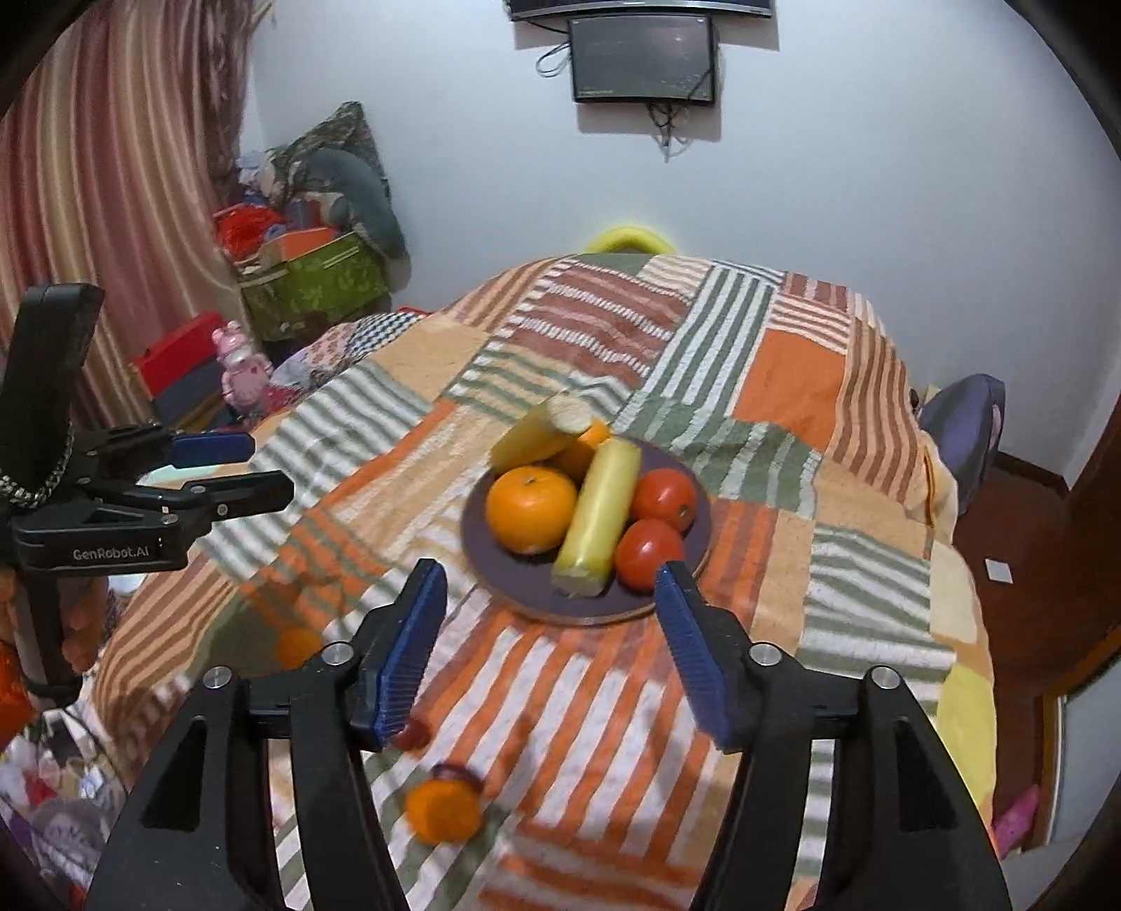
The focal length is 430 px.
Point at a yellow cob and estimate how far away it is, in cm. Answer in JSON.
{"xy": [600, 515], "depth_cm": 28.8}
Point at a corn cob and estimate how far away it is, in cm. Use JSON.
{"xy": [532, 432], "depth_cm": 30.0}
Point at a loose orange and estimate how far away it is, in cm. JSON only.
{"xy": [444, 805], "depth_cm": 15.2}
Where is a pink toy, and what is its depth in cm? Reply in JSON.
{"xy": [242, 365], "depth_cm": 79.7}
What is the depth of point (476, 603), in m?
0.29
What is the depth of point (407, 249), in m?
1.48
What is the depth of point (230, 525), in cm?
34.7
